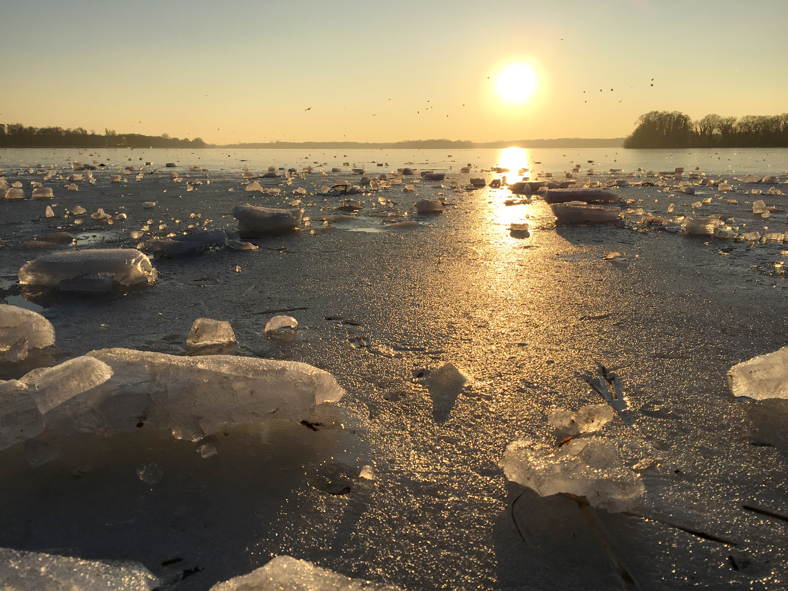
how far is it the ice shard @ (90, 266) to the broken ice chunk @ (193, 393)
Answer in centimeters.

56 cm

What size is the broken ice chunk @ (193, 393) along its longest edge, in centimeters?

26 cm

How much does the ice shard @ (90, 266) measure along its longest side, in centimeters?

23 cm

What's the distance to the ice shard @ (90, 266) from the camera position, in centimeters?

92 cm

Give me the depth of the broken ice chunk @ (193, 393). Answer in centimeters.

48 cm

